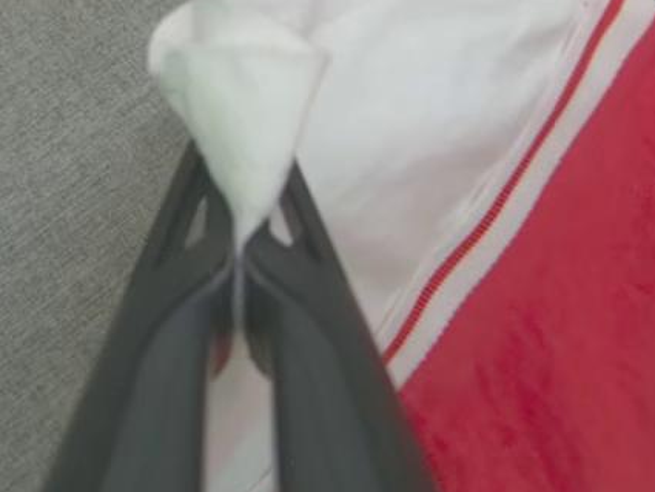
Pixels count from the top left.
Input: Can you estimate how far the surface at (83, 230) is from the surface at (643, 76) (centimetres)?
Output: 14.5
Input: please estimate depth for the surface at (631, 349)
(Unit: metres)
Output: 0.193
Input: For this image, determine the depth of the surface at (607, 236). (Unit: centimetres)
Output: 19.2
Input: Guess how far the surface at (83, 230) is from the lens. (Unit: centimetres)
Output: 19.2
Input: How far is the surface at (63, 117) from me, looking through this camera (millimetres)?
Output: 194
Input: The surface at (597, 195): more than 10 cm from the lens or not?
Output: yes
